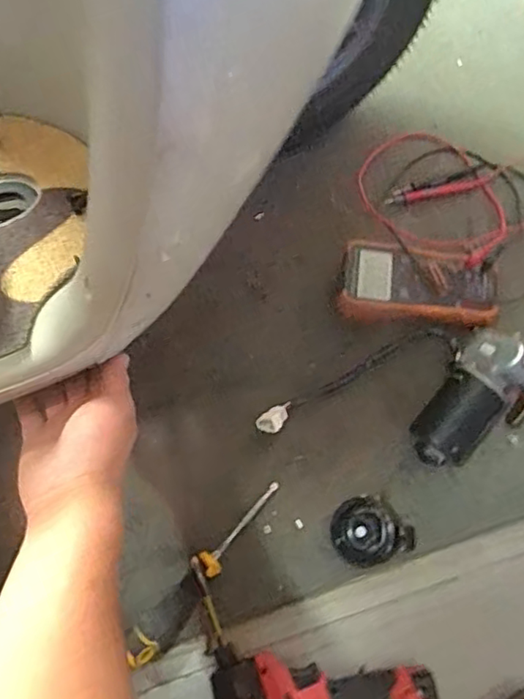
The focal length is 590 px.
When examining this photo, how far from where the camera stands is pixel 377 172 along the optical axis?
0.75 metres

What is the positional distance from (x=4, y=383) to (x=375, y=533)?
0.36 meters

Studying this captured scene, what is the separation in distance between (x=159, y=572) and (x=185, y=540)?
1.46 inches

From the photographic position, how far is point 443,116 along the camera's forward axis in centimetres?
77.7

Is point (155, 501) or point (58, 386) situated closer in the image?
point (58, 386)

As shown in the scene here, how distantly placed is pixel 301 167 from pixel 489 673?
596 millimetres

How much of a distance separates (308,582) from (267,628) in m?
0.06

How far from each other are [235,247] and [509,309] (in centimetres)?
33.7

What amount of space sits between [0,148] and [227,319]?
1.013 ft

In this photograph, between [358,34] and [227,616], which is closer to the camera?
[227,616]

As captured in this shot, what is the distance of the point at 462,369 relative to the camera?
588mm

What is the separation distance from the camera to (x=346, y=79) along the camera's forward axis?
70.9 cm

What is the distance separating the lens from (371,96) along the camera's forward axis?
77.1cm

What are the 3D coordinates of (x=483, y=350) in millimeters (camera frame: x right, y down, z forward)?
(233, 1, 608)

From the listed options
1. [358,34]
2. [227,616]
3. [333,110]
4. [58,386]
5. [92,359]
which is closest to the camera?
[92,359]

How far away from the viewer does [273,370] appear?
2.237 ft

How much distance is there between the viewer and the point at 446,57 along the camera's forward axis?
2.668ft

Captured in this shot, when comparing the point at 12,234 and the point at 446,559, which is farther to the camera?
the point at 446,559

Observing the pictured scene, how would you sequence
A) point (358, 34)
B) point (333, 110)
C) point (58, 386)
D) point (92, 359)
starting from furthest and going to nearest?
point (333, 110), point (358, 34), point (58, 386), point (92, 359)

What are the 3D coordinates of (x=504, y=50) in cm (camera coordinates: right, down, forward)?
(35.4, -43.7, 82.3)

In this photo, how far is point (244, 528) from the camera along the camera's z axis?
61.0 centimetres

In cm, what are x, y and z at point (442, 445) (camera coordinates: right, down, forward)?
(18.0, 9.6, 58.4)

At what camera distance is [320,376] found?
2.192ft
